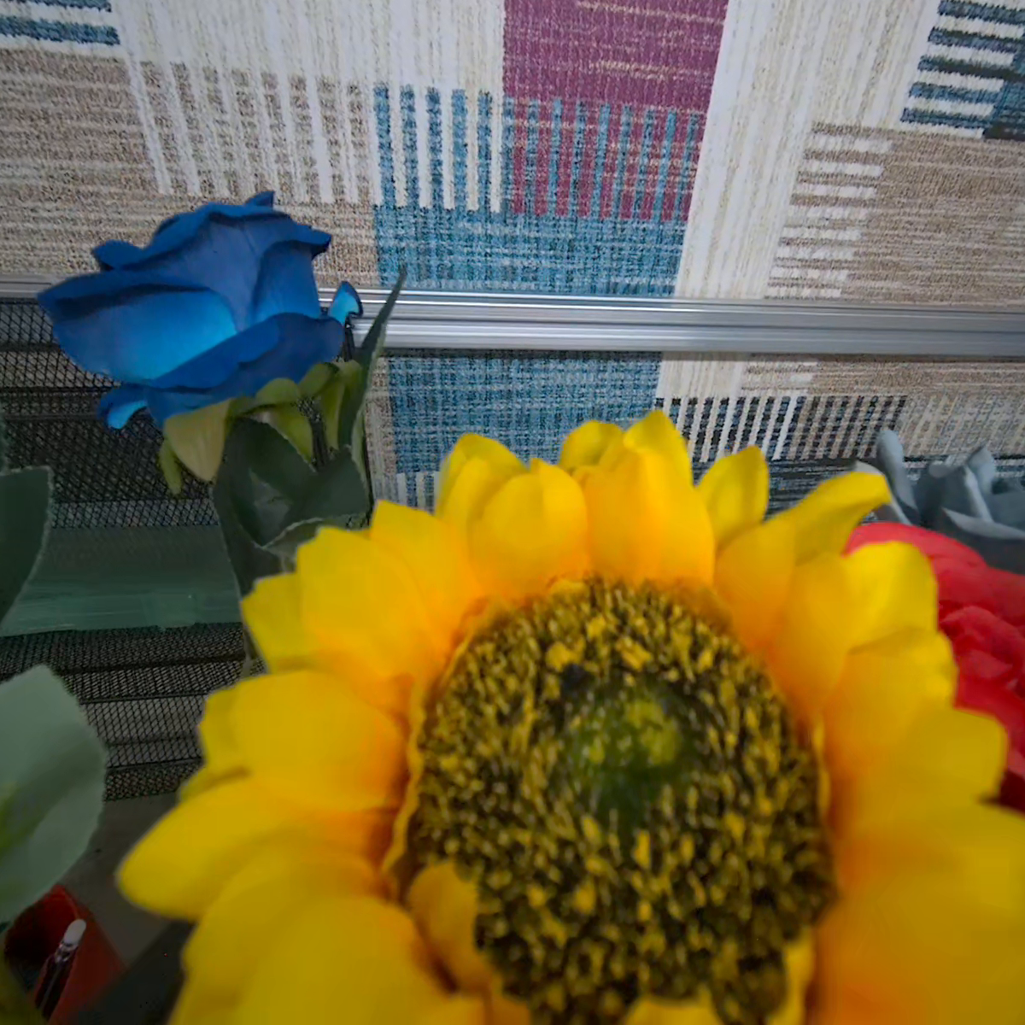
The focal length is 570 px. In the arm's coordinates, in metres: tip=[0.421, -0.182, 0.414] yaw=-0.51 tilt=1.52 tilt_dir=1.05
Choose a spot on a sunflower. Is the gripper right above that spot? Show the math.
Sunflower: pixel (622, 755)
Where the gripper would land: (572, 822)
Offset right in the picture ≈ 0.003 m
Offset up in the picture ≈ -0.010 m, ignoring height (the point only appears above the landing spot because of the viewpoint)
Picture right, in the arm's axes = (cos(yaw), sin(yaw)) = (cos(-0.51), sin(-0.51)) = (0.873, -0.488)
Picture up, in the arm's axes = (-sin(yaw), cos(yaw)) = (0.488, 0.873)
Move = offset right × picture right + offset up × picture up = 0.003 × (0.873, -0.488) + (-0.010) × (0.488, 0.873) = (-0.002, -0.010) m
Goal = tip + move = (0.421, -0.182) + (-0.002, -0.010) = (0.419, -0.192) m
Distance to move = √((-0.002)² + (-0.010)²) = 0.010 m
Lined up (within 0.02 m)? 0.010 < 0.02, so yes
